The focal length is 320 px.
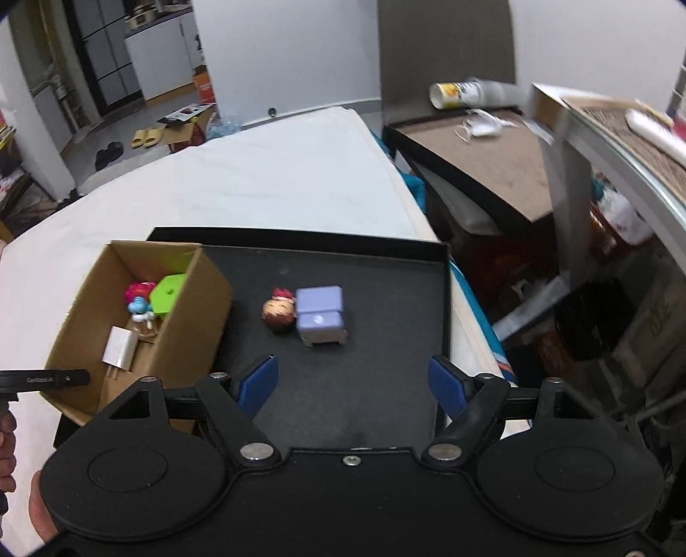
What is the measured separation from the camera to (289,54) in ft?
3.721

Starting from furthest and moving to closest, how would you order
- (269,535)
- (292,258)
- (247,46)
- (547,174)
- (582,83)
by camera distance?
(247,46)
(582,83)
(292,258)
(547,174)
(269,535)

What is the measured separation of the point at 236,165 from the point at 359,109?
1.185 m

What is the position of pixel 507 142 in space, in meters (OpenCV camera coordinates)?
(0.326, -0.297, 0.562)

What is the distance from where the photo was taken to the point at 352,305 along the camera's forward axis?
1.077 feet

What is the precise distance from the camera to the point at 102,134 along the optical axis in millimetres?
1793

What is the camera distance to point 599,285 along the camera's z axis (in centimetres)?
51.1

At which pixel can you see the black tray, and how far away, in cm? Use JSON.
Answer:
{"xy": [386, 274], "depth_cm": 34.6}

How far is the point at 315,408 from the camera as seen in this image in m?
0.273

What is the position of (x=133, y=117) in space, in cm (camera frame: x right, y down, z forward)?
(-170.4, -131.4, 183.4)

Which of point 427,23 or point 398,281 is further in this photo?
point 427,23

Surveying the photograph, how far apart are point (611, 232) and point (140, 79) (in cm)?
284.5

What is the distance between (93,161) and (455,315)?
2.360 meters

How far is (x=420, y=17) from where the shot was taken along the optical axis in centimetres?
51.0

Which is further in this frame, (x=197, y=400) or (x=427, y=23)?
(x=427, y=23)

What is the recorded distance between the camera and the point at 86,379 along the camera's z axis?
238 millimetres

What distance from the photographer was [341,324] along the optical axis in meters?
0.277

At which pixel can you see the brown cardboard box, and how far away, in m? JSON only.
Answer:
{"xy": [188, 326], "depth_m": 0.245}

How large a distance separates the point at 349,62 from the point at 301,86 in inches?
10.10
